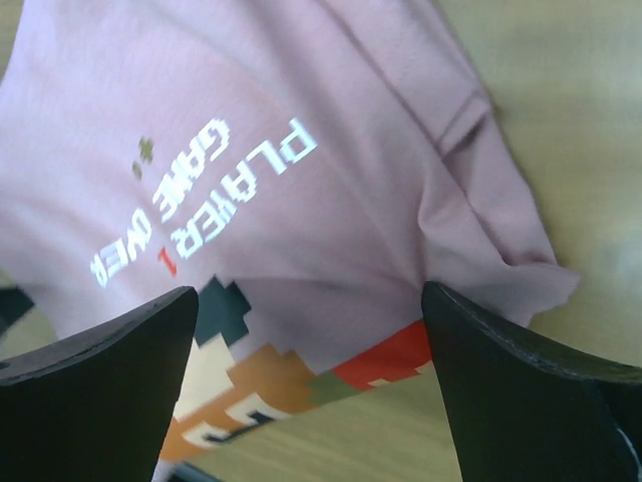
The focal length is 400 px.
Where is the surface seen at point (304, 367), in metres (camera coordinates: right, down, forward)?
(-0.007, 0.050, 0.160)

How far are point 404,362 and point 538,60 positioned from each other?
0.357 ft

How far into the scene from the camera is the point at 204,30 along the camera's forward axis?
0.484 ft

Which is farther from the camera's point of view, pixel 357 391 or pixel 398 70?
pixel 357 391

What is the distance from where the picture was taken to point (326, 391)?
16.2 centimetres

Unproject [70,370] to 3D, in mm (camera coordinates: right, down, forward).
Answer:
(-49, 24, 76)

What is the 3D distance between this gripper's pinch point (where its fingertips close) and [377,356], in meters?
0.04

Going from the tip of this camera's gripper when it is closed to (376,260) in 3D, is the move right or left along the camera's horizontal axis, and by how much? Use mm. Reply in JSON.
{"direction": "right", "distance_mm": 25}

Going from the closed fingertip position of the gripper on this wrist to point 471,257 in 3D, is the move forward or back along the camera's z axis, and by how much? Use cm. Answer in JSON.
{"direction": "back", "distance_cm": 2.3}

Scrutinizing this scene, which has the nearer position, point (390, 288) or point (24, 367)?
point (24, 367)

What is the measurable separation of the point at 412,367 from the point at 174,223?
0.12 meters

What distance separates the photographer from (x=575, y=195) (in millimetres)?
119

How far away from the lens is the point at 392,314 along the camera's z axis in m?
0.15

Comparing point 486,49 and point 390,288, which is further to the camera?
point 390,288

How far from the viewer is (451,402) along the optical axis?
121 mm

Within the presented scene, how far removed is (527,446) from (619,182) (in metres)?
0.08

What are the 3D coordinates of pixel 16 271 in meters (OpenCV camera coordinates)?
(-0.195, 0.018, 0.249)

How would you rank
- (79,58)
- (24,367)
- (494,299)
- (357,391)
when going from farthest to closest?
(79,58), (357,391), (494,299), (24,367)

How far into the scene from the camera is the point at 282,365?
162 millimetres

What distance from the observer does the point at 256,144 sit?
0.480ft

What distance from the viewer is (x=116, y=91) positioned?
18.0cm

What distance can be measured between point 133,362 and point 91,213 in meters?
0.14

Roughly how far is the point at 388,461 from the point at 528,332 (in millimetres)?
126

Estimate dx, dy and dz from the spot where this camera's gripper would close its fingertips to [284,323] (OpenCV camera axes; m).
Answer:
(-0.010, 0.013, 0.011)

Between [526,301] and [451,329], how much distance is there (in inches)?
1.06

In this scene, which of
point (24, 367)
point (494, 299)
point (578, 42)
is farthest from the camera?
point (494, 299)

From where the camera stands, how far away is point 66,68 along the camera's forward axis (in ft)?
0.63
